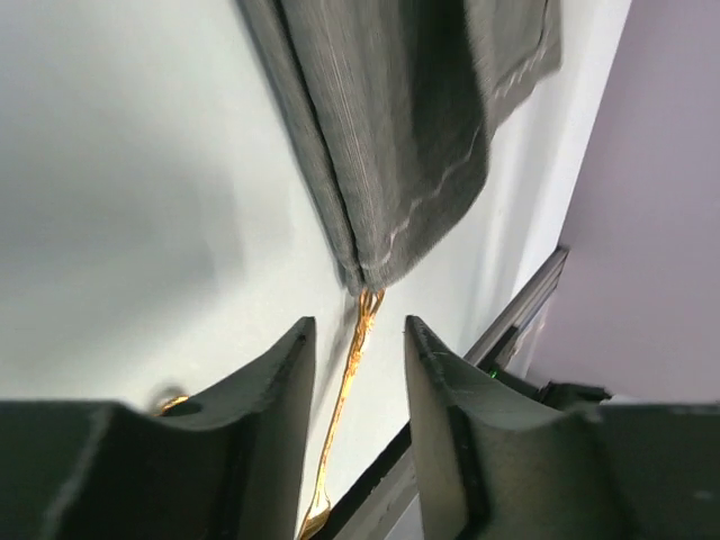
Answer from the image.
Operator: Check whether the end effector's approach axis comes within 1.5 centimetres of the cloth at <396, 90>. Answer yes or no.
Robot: no
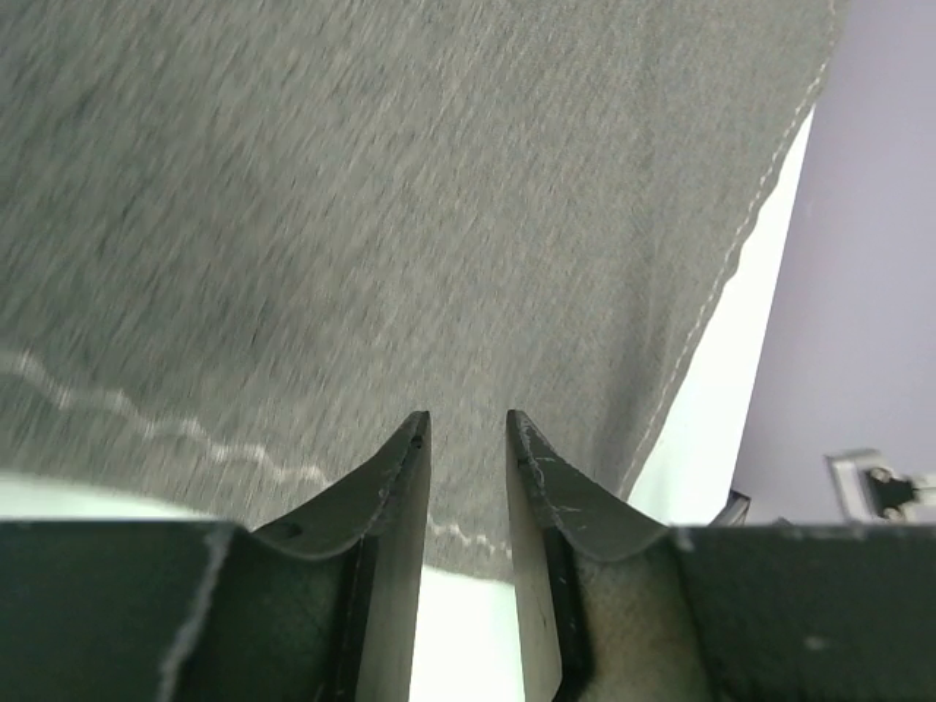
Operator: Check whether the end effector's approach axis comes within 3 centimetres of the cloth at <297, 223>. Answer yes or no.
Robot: no
